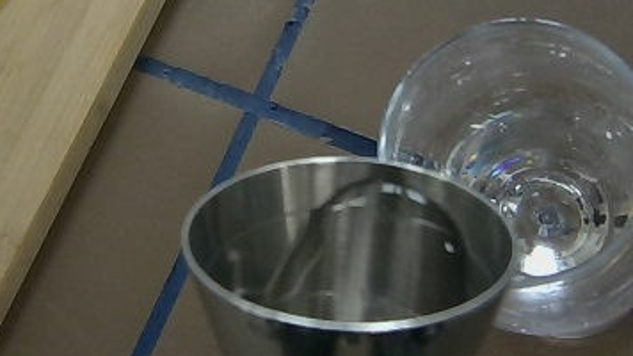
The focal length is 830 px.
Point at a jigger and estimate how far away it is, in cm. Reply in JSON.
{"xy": [354, 275], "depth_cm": 20.1}
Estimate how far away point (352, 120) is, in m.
0.418
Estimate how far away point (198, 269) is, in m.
0.170
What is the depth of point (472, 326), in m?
0.158
